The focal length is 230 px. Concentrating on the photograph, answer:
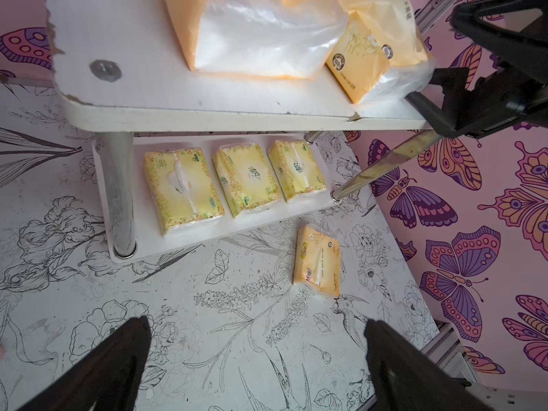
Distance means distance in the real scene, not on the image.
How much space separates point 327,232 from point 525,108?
43.4cm

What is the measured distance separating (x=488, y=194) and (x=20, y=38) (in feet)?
3.27

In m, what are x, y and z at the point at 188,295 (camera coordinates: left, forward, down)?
(0.148, 0.388, 0.143)

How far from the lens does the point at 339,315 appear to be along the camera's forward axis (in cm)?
52.2

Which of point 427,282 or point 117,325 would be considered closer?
point 117,325

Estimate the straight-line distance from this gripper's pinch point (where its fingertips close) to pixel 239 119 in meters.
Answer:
0.10

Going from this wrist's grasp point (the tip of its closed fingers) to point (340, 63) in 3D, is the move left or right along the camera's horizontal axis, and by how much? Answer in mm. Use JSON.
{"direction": "right", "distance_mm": 58}

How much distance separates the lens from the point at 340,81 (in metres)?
0.19

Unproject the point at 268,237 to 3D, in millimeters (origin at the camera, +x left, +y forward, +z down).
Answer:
(16, 510, 66)

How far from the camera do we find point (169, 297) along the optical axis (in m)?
0.37

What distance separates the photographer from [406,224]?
746mm

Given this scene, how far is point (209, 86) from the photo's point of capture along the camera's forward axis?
12.4 centimetres

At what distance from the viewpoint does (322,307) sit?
0.51m

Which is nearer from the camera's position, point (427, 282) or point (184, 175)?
point (184, 175)

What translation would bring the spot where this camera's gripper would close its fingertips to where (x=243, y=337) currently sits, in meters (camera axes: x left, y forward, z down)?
(0.049, 0.311, 0.168)

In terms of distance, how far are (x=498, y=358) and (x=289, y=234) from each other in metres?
0.60

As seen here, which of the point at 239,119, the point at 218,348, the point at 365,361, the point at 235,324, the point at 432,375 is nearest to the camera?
the point at 432,375

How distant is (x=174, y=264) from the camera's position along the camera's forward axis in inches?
15.62

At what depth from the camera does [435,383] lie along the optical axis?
6.8cm

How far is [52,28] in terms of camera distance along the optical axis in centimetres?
9.2

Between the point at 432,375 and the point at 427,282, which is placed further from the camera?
the point at 427,282

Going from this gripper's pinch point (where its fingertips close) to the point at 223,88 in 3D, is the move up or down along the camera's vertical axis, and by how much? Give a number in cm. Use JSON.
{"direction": "up", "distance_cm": 11.1}

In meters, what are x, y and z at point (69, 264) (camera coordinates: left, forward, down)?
(0.306, 0.325, 0.082)

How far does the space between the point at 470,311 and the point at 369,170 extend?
0.49m

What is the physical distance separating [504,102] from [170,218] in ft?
1.19

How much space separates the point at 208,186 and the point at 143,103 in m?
0.27

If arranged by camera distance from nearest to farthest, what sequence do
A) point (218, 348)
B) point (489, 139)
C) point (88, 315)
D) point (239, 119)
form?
point (239, 119) < point (88, 315) < point (218, 348) < point (489, 139)
